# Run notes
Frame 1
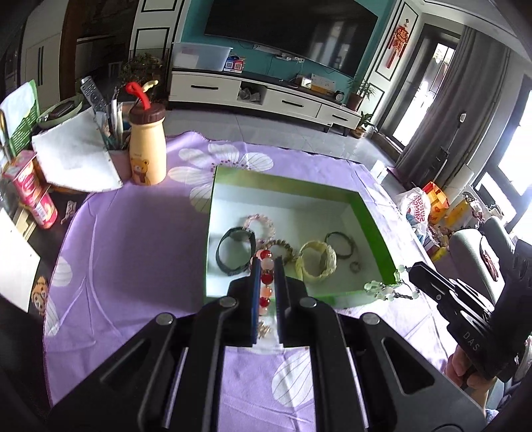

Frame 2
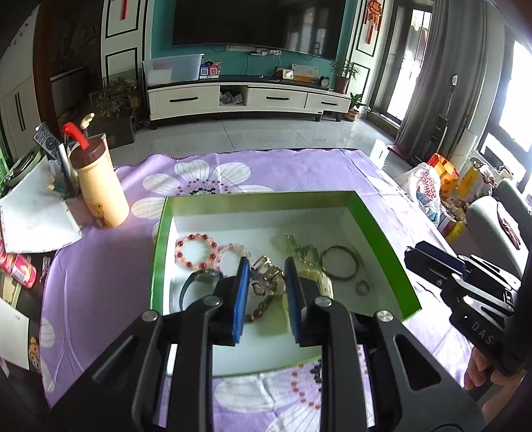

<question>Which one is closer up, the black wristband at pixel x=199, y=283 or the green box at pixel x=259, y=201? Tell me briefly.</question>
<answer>The black wristband is closer to the camera.</answer>
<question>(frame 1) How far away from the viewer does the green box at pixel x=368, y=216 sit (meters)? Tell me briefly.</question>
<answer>About 0.341 m from the camera.</answer>
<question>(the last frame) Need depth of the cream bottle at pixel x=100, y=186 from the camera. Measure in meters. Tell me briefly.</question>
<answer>0.224 m from the camera.</answer>
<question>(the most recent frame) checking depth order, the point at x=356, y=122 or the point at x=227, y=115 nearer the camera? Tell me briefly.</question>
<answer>It's the point at x=227, y=115.</answer>
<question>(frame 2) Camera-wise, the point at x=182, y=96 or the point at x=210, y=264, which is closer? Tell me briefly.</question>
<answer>That's the point at x=210, y=264.</answer>
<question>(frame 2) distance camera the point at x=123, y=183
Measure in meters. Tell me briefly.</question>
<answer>0.345 m or so.</answer>
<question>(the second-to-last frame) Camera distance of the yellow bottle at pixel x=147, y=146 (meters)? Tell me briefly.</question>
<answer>0.281 m or so.</answer>
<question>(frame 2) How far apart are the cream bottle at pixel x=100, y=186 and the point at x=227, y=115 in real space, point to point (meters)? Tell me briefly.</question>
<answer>Around 1.688 m, point to point.</answer>
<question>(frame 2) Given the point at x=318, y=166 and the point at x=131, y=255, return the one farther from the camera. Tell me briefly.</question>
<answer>The point at x=318, y=166 is deeper.</answer>
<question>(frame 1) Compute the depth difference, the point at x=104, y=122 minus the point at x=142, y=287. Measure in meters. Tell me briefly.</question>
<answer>0.053 m behind.</answer>
